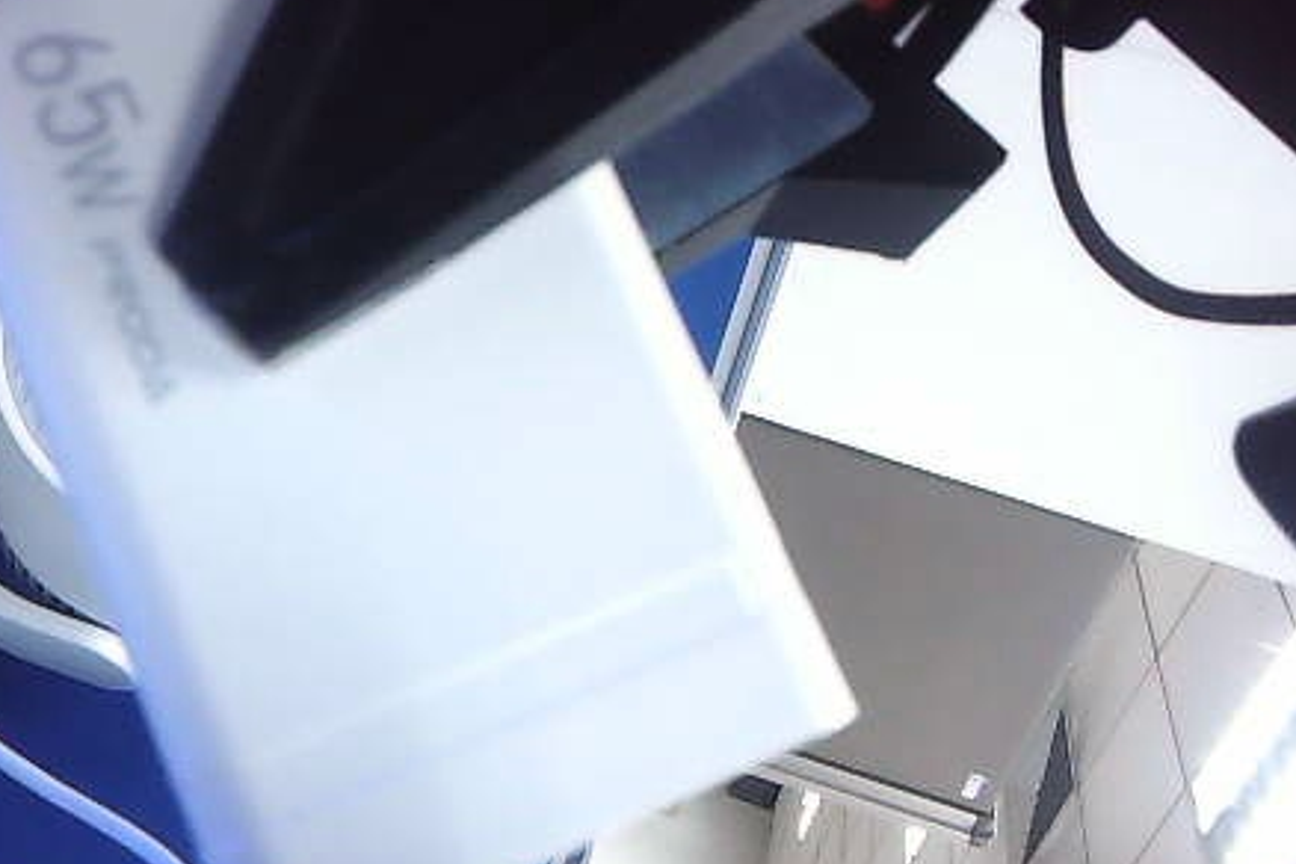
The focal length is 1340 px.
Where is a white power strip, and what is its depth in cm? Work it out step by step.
Pixel: (445, 575)
Edge pixels: (81, 514), (650, 257)
Size in the image = √((650 - 81)² + (514 - 257)²) = 624 px
Real size ≈ 4.4 cm
Depth = focal length · real size / size in the image = 1340 · 4.4 / 624 = 9.4 cm
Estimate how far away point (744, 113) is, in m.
0.15
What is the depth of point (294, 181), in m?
0.09
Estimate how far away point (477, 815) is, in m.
0.09
